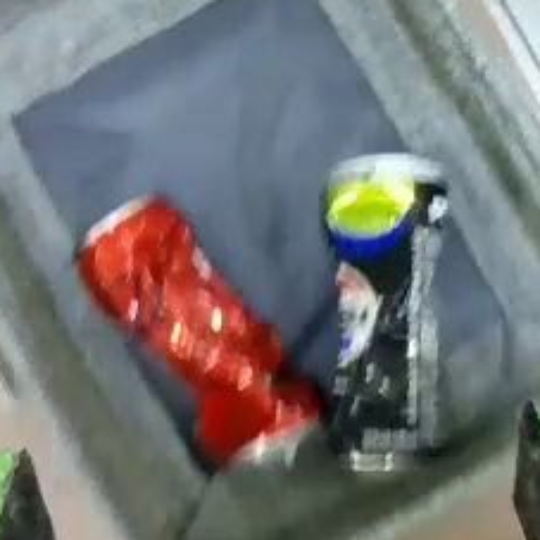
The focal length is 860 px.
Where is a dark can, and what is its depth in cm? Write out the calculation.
Location: (388, 198)
Edges: (385, 155), (385, 469)
Span in the image = 469 − 155 = 314 px
Real span ≈ 12.9 cm
Depth = focal length × real span ÷ span in the image = 860 × 12.9 ÷ 314 = 35.3 cm
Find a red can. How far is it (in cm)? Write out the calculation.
Location: (151, 279)
Edges: (112, 213), (282, 451)
Span in the image = √((282 − 112)² + (451 − 213)²) = 292 px
Real span ≈ 12.1 cm
Depth = focal length × real span ÷ span in the image = 860 × 12.1 ÷ 292 = 35.6 cm
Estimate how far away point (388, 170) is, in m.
0.355
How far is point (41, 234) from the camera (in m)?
0.403
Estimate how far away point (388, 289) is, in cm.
35.0
